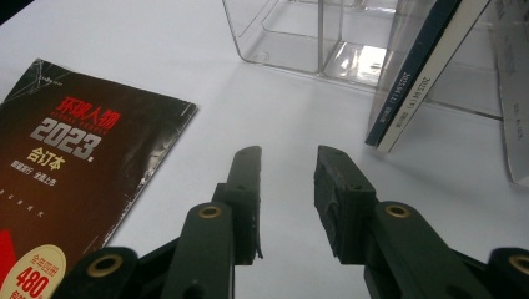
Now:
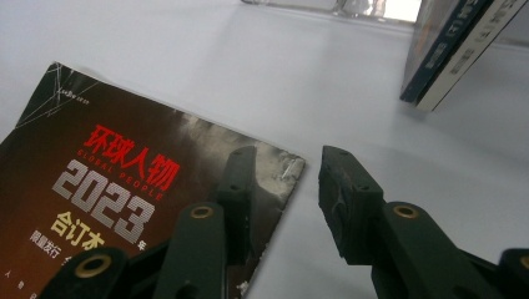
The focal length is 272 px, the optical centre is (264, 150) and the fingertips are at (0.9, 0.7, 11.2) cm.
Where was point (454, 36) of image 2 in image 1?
[395, 103]
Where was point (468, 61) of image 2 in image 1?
[405, 120]
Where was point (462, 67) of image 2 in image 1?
[402, 123]
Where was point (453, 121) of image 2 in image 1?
[404, 161]
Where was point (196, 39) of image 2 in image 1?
[203, 86]
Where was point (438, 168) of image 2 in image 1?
[394, 196]
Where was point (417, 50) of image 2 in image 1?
[376, 107]
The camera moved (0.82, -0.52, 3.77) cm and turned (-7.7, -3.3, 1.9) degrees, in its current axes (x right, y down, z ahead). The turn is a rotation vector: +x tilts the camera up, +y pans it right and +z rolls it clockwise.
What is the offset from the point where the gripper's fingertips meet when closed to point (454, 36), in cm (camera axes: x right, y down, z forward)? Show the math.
Match in image 1: (395, 103)
Lens distortion: small
Corrected for the turn = (395, 103) rotated by (7.7, 3.3, -1.9) degrees = (418, 57)
Parallax in x = 418 - 454 = -36 px
Pixels from centre = 418 - 264 = 154 px
Depth = (focal length * move right - pixels from centre * move ahead) / parallax = (272 * 0.82 - 154 * 3.77) / (-36) = (223.04 - 580.58) / (-36) = -357.54 / (-36) = 9.9 cm
Right of the camera = (x - centre x) * depth / focal length = (454 - 264) * 9.9 / 272 = 6.9 cm
Down from the camera = (y - centre y) * depth / focal length = (36 - 150) * 9.9 / 272 = -4.1 cm
Offset = (right, down, depth) - fingertips = (6.9, -4.1, 9.9) - (0.9, 0.7, 11.2) = (6.0, -4.8, -1.3) cm
Between the fingers? no
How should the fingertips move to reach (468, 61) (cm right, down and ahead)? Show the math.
Match in image 1: (405, 120)
Lens distortion: small
Corrected for the turn = (405, 120) rotated by (7.7, 3.3, -1.9) degrees = (428, 75)
Parallax in x = 428 - 468 = -40 px
Pixels from centre = 428 - 264 = 164 px
Depth = (focal length * move right - pixels from centre * move ahead) / parallax = (272 * 0.82 - 164 * 3.77) / (-40) = (223.04 - 618.28) / (-40) = -395.24 / (-40) = 9.9 cm
Right of the camera = (x - centre x) * depth / focal length = (468 - 264) * 9.9 / 272 = 7.4 cm
Down from the camera = (y - centre y) * depth / focal length = (61 - 150) * 9.9 / 272 = -3.2 cm
Offset = (right, down, depth) - fingertips = (7.4, -3.2, 9.9) - (0.9, 0.7, 11.2) = (6.5, -3.9, -1.3) cm
Between the fingers? no
